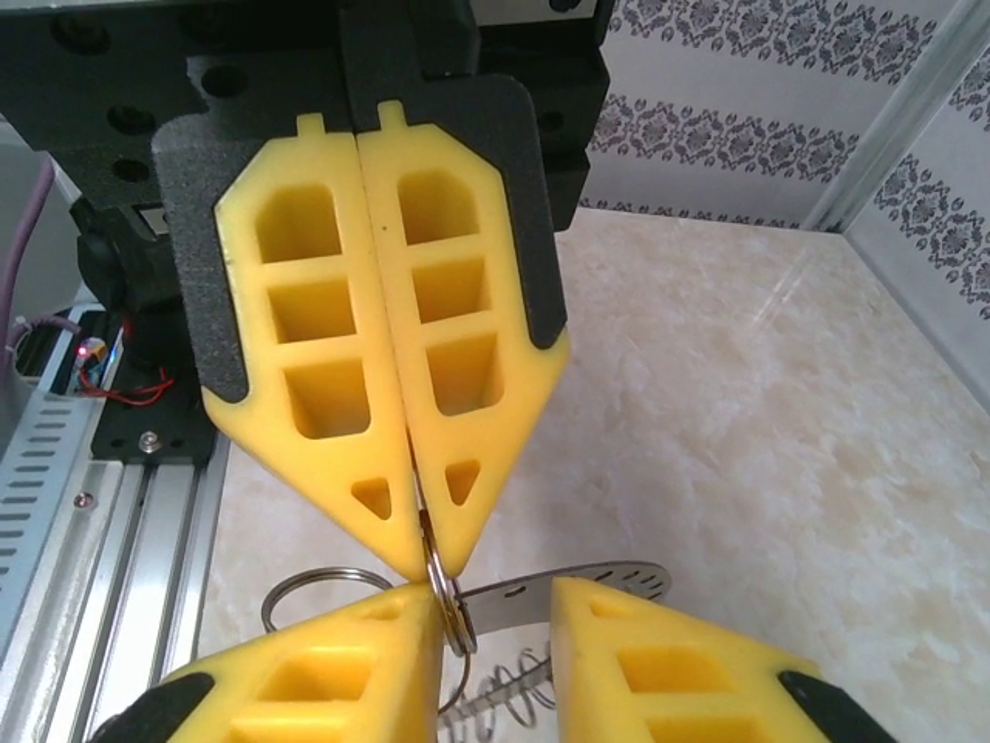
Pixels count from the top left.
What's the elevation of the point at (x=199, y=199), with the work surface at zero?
about 31 cm
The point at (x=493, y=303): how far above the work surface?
about 31 cm
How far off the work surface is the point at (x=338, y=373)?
about 30 cm
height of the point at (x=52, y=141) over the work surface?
about 30 cm
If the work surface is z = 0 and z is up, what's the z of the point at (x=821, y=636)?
about 0 cm
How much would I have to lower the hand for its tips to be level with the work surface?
about 27 cm
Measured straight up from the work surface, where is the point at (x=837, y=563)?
about 0 cm
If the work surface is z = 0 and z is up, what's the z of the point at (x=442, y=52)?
about 33 cm
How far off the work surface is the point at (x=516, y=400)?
about 30 cm
